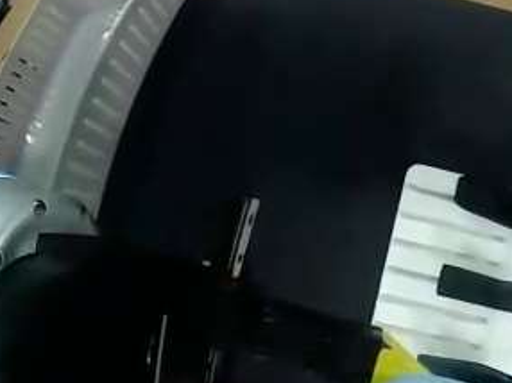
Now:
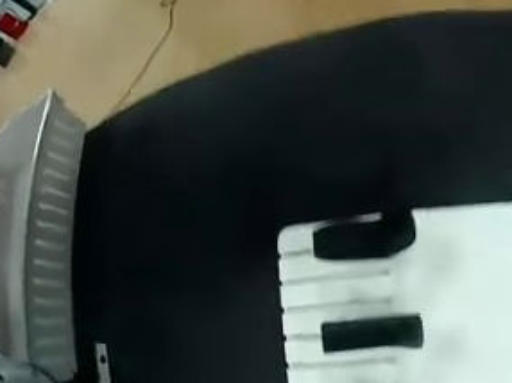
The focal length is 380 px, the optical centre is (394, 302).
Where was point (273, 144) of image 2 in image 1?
[421, 80]
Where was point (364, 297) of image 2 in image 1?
[475, 255]
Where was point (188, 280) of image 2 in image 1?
[284, 175]
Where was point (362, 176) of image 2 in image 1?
[501, 147]
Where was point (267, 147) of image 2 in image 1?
[415, 81]
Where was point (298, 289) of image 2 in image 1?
[414, 224]
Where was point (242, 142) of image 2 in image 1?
[389, 65]
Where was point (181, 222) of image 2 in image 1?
[294, 115]
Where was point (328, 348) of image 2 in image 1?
[439, 289]
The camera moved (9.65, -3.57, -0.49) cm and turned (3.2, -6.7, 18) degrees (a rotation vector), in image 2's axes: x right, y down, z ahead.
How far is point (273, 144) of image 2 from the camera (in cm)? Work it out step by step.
In image 1: (421, 80)
Lens distortion: too large to triangulate
Estimated depth ≈ 27.4 cm
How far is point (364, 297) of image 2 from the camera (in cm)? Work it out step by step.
In image 1: (475, 255)
Lens distortion: small
Corrected for the turn = (475, 255) rotated by (-3.2, 6.7, -18) degrees = (505, 245)
Shift in x = 505 - 364 = 141 px
Pixels from centre = 505 - 394 = 111 px
Depth = (focal length × move right - pixels from centre × move ahead) / shift = (380 × 9.65 - 111 × (-0.49)) / 141 = (3667 - (-54.39)) / 141 = 3721.39 / 141 = 26.4 cm
